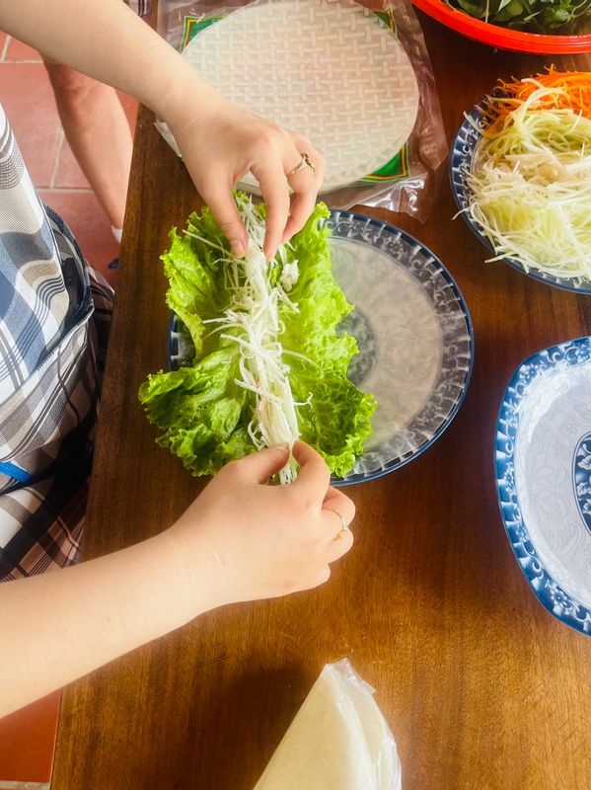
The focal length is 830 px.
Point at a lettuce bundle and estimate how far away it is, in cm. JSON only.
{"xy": [258, 349], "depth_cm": 63.4}
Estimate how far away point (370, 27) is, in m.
0.809
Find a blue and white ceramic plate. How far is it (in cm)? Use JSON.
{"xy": [394, 339], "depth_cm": 69.1}
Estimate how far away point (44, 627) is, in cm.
48.9
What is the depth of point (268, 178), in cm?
61.1
